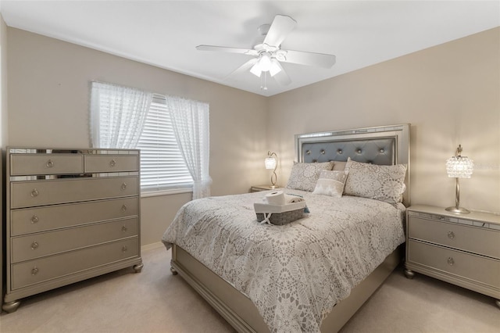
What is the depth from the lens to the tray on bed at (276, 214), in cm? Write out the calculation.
Edge pixels: (254, 209), (305, 205)
True size across the line of sight: about 35.4 cm
Size in the image = sqrt((305 - 254)^2 + (209 - 205)^2) = 51 px
Focal length: about 220 px
Depth = focal length * true size / size in the image = 220 * 35.4 / 51 = 152.7 cm
